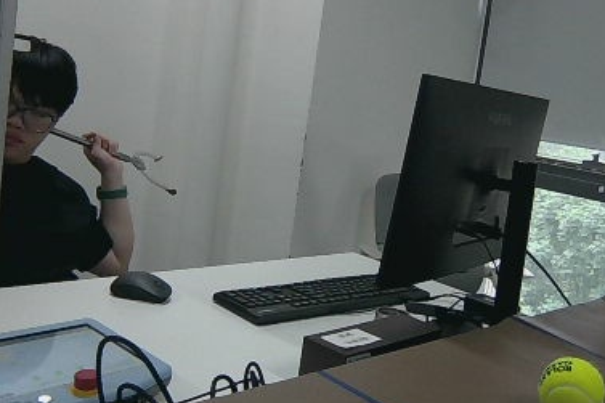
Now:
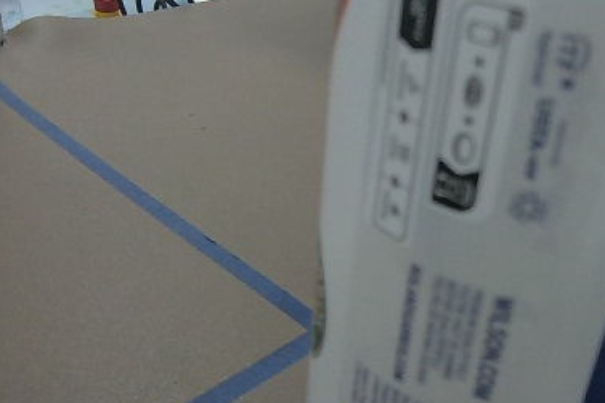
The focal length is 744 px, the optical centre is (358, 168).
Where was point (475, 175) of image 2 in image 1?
out of view
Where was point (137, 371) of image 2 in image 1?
out of view
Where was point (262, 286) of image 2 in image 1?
out of view
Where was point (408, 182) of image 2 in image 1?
out of view
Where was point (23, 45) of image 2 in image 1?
out of view
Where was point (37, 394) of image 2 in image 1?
out of view
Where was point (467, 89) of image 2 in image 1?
out of view
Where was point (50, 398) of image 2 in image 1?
out of view
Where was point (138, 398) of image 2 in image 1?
out of view
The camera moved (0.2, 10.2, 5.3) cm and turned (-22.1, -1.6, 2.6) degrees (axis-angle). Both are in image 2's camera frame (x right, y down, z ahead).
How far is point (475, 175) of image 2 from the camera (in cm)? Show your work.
Same point in image 1: out of view, so can't triangulate
Estimated depth: about 10.0 cm
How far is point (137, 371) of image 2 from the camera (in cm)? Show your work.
Same point in image 1: out of view, so can't triangulate
Estimated depth: about 28.3 cm
